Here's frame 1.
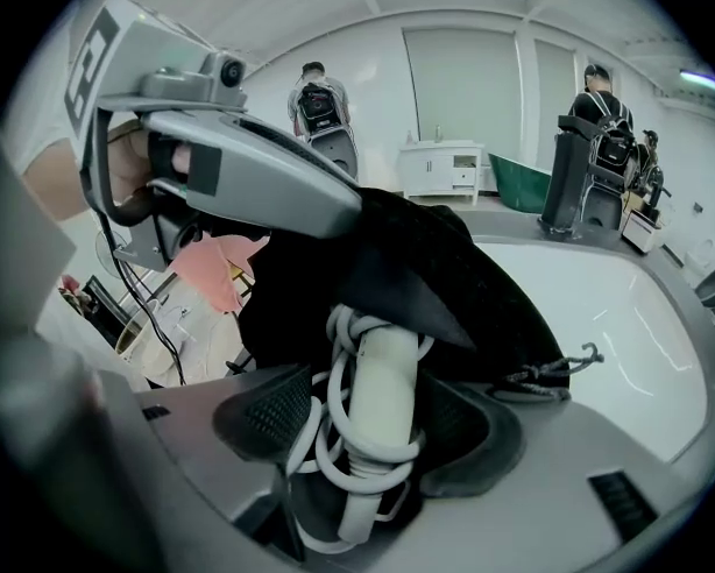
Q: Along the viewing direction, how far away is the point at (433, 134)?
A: 1.87m
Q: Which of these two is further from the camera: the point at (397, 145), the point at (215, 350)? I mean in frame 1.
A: the point at (397, 145)
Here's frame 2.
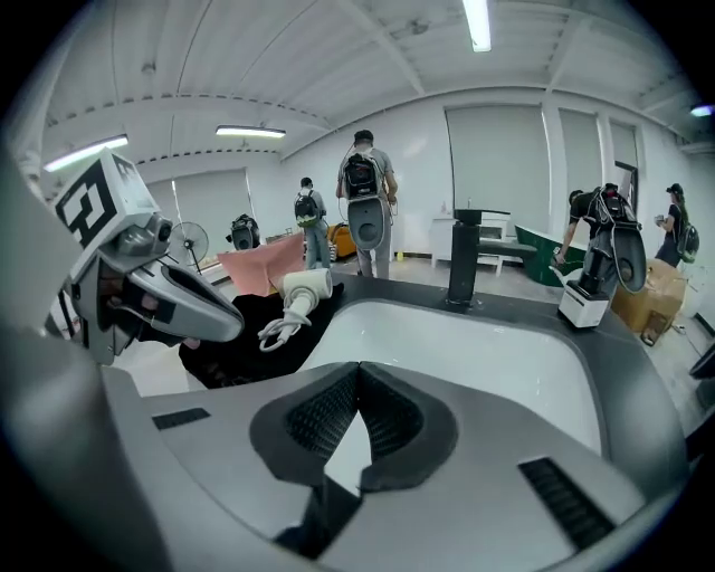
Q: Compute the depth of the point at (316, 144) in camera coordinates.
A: 3.21m
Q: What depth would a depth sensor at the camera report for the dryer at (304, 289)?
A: 0.33m
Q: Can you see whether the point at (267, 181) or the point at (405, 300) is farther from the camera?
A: the point at (267, 181)
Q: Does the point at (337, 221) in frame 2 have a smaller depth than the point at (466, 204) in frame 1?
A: no
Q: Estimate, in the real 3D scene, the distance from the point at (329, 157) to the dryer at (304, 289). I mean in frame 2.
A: 3.93m
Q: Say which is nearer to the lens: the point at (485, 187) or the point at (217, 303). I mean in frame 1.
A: the point at (217, 303)
